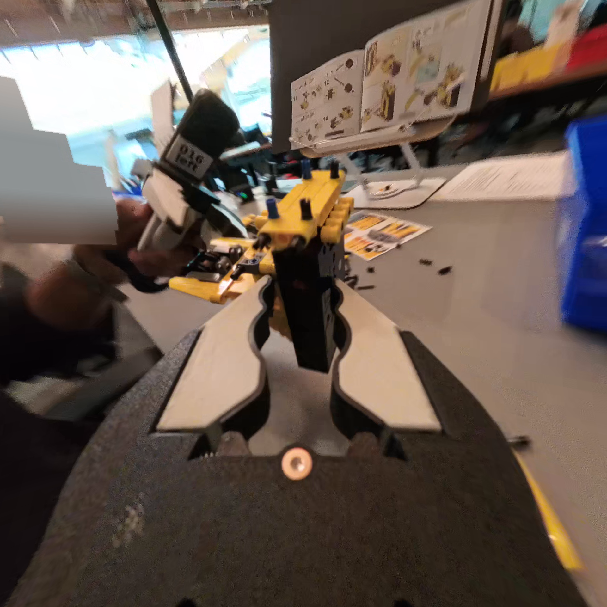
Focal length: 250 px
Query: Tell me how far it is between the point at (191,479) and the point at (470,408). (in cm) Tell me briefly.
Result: The distance from the point at (191,479) to the point at (470,408) is 6.9 centimetres.
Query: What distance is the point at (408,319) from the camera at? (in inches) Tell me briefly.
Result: The point at (408,319) appears at a camera distance of 10.8 inches.
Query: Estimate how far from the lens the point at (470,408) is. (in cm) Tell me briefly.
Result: In camera coordinates, the point at (470,408) has a depth of 6.7 centimetres.
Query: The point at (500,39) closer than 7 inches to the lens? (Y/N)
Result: N
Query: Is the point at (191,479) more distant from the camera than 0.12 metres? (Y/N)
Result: N
